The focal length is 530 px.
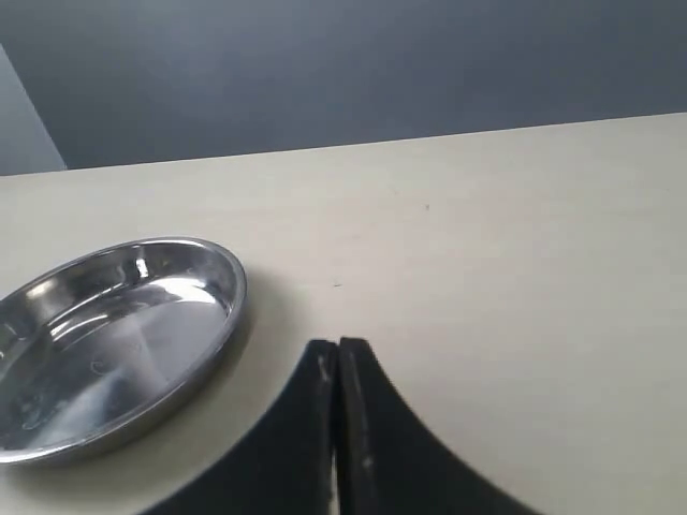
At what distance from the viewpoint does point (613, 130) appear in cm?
54.9

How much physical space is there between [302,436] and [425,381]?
9.94 inches

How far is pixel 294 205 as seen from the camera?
0.540 meters

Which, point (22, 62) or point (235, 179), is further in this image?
point (22, 62)

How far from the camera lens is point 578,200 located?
1.478 ft

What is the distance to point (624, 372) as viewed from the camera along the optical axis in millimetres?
297

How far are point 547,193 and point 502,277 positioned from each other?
12.5 centimetres

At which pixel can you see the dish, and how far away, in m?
(108, 343), 0.396 m

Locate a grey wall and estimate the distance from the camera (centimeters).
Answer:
(344, 64), 89.5 centimeters

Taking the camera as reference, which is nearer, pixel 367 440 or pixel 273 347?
pixel 367 440

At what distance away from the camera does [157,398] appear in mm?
298

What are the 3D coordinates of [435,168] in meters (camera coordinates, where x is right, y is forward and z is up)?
(0.097, 0.550, 0.070)

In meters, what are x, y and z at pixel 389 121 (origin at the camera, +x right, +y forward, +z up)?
(0.085, 0.953, 0.206)

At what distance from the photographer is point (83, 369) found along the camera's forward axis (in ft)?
1.242

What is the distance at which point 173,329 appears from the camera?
395 mm

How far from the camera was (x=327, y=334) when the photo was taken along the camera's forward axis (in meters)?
0.338

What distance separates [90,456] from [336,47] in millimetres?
735

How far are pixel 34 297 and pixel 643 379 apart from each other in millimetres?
423

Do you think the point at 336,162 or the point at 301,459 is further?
the point at 336,162
